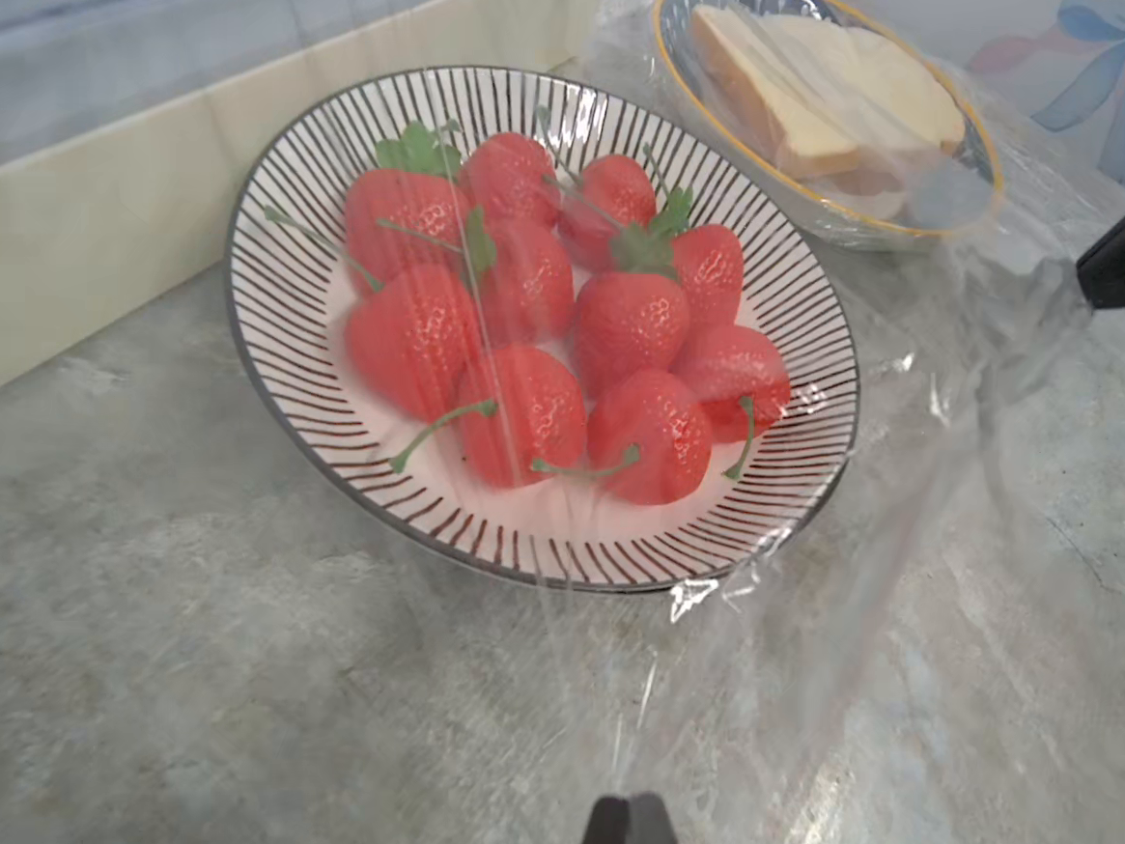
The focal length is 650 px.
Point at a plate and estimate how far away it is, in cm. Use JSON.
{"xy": [549, 532], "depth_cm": 18.6}
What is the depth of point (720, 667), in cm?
20.1
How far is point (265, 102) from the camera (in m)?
0.196
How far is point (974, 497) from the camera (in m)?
0.277
